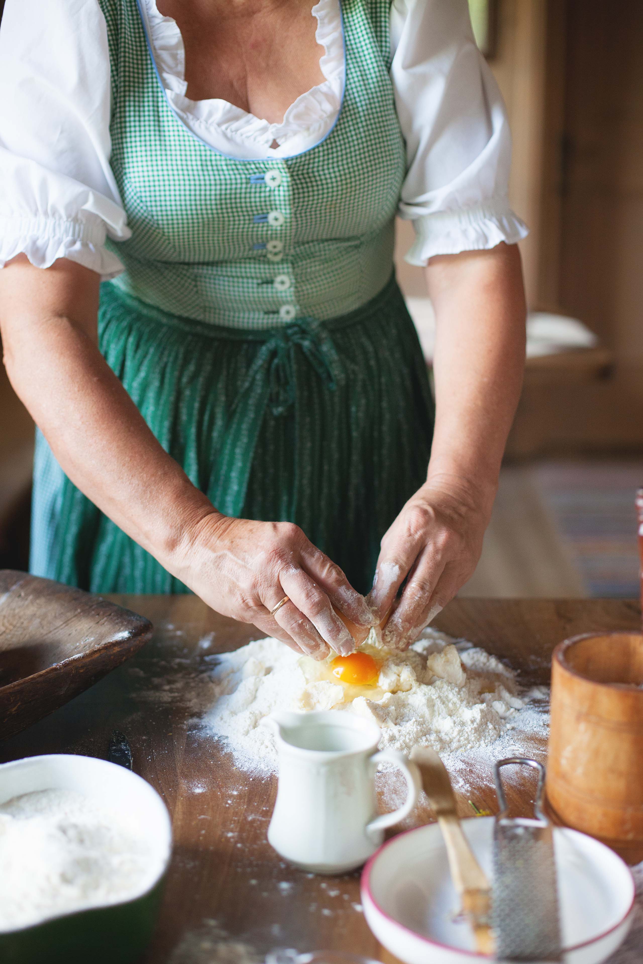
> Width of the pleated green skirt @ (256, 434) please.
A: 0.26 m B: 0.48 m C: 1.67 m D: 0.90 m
B
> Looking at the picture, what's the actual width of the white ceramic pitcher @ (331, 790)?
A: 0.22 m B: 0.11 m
B
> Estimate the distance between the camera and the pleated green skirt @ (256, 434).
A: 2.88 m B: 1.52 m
B
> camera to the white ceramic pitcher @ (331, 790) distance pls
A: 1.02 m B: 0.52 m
A
